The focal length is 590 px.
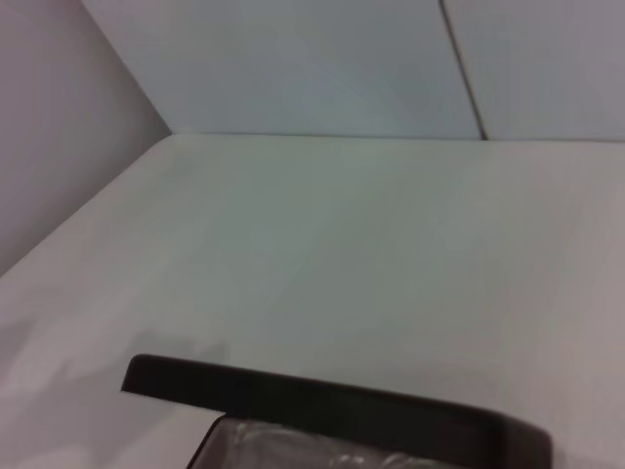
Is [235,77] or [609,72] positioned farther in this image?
[235,77]

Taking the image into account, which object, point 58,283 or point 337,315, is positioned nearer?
point 337,315

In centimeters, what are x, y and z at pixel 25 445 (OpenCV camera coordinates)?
(-18.2, 13.0, 37.1)

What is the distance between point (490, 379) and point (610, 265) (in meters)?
0.082

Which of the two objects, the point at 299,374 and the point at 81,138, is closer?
the point at 299,374

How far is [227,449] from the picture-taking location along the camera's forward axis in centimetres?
28.3

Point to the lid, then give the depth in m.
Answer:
[332,401], 0.193 m

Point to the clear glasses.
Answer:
[342, 455]

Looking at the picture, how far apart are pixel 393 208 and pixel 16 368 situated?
30.5cm

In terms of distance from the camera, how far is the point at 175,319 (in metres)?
0.404

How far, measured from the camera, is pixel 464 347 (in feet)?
0.926

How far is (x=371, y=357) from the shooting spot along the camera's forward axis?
30.2cm

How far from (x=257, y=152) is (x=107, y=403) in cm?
26.6

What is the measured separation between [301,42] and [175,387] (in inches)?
11.38

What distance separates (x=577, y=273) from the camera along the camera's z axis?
0.288m

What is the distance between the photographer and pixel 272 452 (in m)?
0.274

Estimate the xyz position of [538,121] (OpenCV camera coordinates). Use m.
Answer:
(0.135, -0.071, 0.367)

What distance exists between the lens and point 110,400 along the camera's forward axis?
1.206ft

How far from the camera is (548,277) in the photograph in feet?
0.962
